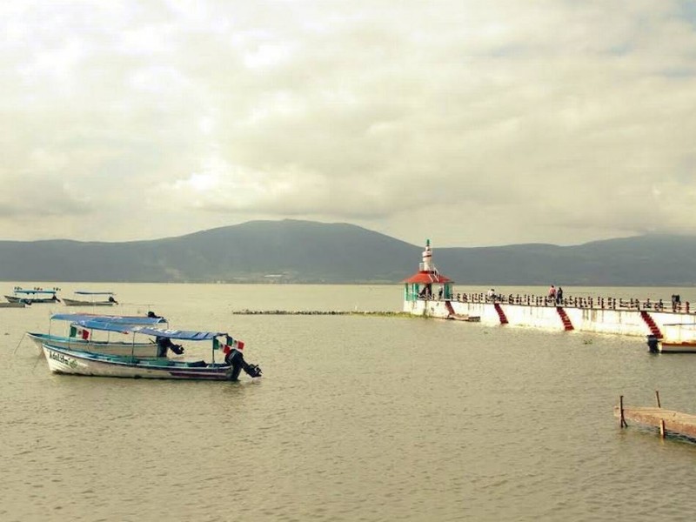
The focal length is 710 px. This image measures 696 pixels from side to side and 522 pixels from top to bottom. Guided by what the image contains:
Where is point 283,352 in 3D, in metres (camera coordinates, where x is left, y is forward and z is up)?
(5.67, 62.12, -8.03)

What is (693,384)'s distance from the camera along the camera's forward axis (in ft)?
137

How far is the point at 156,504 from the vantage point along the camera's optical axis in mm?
21094

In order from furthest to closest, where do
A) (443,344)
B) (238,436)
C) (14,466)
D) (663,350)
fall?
(443,344) → (663,350) → (238,436) → (14,466)

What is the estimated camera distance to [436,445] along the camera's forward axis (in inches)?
1091

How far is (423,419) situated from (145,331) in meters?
23.0

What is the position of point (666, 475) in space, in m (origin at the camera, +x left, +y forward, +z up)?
(-10.60, 23.59, -7.13)

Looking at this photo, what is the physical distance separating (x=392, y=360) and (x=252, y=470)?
31900 mm

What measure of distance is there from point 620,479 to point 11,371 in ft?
137

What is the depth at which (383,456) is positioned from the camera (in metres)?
26.2

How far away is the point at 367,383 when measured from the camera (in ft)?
144

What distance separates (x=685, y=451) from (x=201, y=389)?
2618 cm

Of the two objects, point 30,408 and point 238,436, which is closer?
point 238,436

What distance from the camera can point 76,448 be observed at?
89.9 ft

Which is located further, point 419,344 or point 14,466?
point 419,344

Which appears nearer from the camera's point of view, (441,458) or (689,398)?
(441,458)

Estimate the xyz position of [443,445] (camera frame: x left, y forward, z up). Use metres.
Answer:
(-3.74, 27.84, -7.22)

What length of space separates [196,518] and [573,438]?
51.9ft

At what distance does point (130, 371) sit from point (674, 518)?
34.4 meters

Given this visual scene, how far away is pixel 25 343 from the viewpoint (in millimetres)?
70812

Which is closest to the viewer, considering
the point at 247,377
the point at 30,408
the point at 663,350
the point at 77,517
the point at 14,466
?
the point at 77,517

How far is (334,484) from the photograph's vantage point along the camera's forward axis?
2314 centimetres

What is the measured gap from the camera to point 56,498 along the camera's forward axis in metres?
21.5
